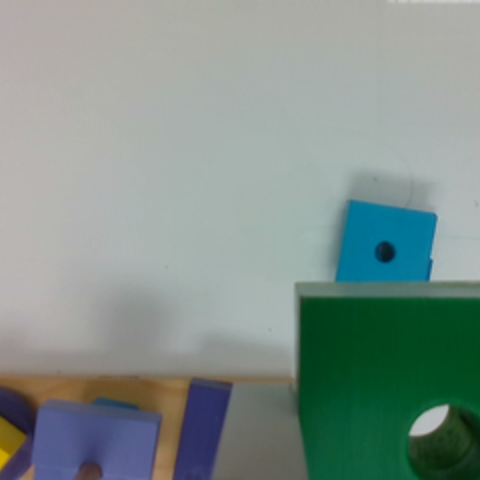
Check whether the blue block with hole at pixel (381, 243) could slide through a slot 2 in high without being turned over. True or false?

true

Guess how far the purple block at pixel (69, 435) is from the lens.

15.6 in

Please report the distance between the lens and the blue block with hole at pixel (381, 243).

18.4 in

